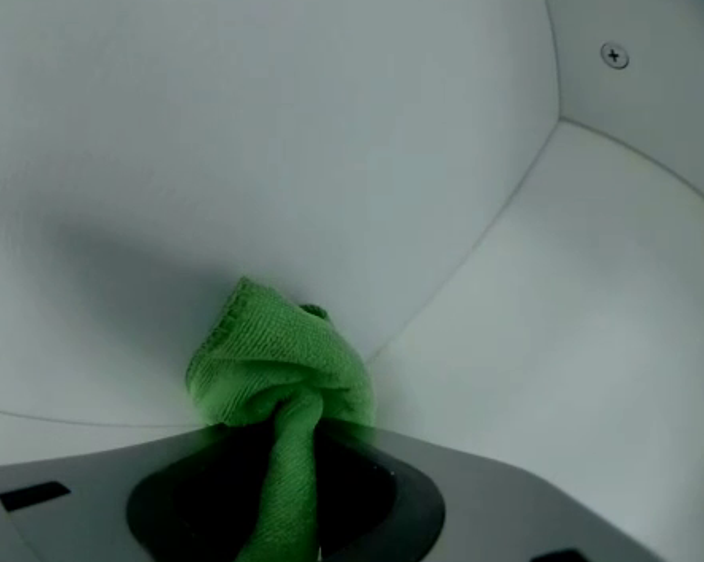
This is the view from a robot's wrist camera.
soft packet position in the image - Not in the image.
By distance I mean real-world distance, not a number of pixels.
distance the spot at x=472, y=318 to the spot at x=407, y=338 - 0.038 meters.
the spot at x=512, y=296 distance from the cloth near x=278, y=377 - 0.129 meters.
